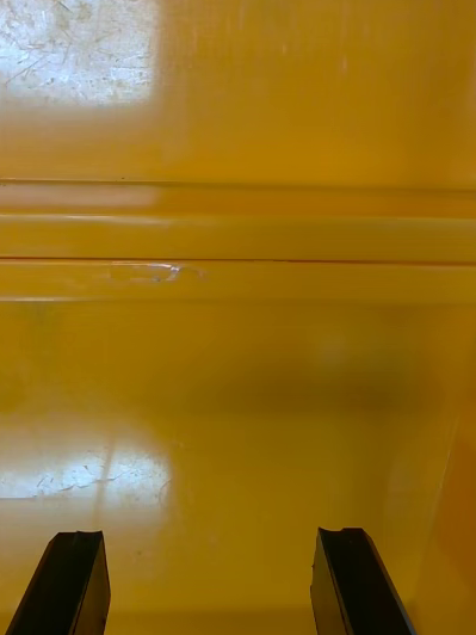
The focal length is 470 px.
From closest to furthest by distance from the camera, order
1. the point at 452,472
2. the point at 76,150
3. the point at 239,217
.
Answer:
the point at 239,217 → the point at 76,150 → the point at 452,472

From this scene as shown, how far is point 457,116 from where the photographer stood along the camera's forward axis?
21.0 cm

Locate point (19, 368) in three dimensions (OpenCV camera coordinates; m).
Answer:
(-0.110, 0.026, 0.231)

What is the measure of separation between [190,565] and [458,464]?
0.553 ft

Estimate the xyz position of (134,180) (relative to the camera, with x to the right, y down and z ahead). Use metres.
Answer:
(-0.046, -0.060, 0.206)

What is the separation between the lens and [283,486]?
0.27 metres

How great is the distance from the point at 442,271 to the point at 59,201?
14.0 centimetres

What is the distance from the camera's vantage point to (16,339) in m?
0.23

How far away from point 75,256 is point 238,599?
0.25m

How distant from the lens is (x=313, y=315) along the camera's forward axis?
23.6 centimetres

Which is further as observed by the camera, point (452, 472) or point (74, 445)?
point (452, 472)

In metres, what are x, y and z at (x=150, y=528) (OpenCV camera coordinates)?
(-0.051, 0.124, 0.271)

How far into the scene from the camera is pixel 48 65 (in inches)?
7.40

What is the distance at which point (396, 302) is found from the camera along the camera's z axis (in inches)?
6.59

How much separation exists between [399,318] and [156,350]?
0.403 ft

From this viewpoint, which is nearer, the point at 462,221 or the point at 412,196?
the point at 462,221

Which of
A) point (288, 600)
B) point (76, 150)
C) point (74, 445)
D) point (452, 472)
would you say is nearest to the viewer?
point (76, 150)

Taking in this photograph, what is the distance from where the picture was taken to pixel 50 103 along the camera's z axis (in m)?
0.19

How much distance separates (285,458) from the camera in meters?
0.26

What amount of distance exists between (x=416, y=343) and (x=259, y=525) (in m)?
0.14

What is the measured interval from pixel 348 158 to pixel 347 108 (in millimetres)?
21

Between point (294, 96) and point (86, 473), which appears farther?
point (86, 473)

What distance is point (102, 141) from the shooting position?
7.86 inches
